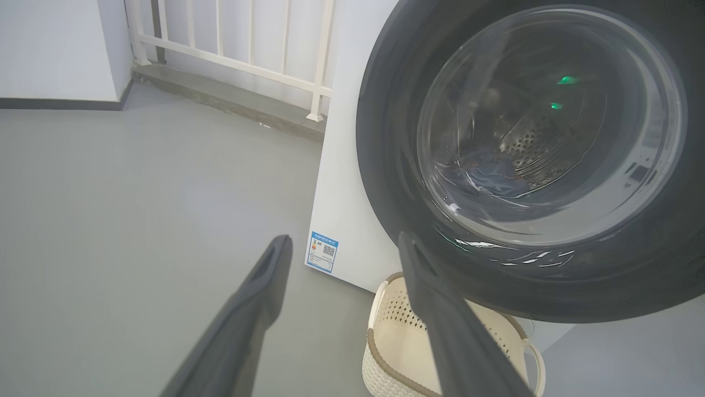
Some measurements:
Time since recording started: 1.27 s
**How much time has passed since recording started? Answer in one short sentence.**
1.27 s have passed since recording started.

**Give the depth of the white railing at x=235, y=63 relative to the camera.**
Maybe 118.7 cm.

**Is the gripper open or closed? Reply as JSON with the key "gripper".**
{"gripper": "open"}

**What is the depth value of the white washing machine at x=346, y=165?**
The camera is 49.4 cm from the white washing machine at x=346, y=165.

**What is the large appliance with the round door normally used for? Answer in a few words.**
Washing clothes

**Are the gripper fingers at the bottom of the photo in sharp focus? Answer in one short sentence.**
No, the gripper fingers look blurry.

